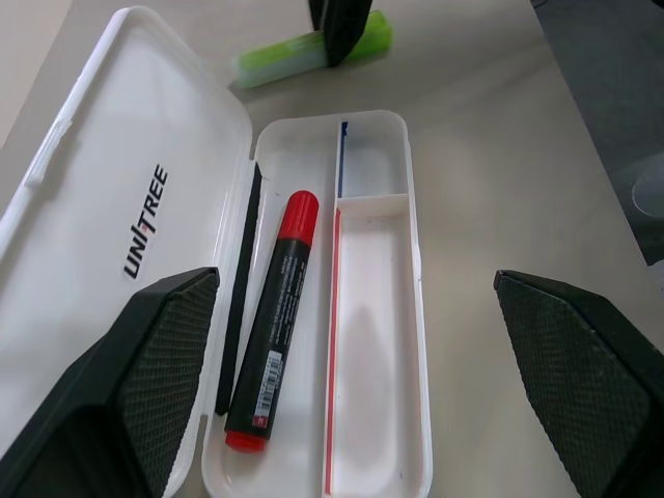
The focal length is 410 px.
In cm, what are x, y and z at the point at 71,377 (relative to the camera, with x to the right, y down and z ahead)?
(-3.8, 1.9, 5.9)

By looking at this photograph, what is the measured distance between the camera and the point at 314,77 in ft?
0.899

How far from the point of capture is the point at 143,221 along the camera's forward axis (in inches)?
6.25

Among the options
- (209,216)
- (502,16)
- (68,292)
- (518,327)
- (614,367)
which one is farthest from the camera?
(502,16)

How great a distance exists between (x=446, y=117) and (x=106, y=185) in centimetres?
17.8

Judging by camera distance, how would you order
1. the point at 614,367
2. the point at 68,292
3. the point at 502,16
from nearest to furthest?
1. the point at 614,367
2. the point at 68,292
3. the point at 502,16

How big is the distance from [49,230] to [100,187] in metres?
0.025

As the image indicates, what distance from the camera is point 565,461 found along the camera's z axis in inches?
2.79

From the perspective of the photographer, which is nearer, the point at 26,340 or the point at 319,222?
the point at 26,340

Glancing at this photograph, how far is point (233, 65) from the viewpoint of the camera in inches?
11.43

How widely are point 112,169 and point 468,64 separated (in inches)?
8.37

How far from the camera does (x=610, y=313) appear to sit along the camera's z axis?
6.8cm

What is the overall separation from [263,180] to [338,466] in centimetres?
15.4

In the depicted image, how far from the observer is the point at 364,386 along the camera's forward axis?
0.175 meters

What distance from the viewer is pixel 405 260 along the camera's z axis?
7.77 inches

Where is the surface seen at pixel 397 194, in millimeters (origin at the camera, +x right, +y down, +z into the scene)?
(32, -27, 202)

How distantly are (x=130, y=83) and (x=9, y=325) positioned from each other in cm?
10.2

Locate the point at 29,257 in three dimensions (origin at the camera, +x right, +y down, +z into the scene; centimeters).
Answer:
(-8.8, 0.3, 11.7)

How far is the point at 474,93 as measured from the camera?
0.786ft

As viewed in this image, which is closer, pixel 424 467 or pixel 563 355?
pixel 563 355

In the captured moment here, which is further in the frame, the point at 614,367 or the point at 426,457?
the point at 426,457

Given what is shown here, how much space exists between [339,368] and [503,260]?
0.090 metres

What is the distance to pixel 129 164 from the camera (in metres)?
0.156
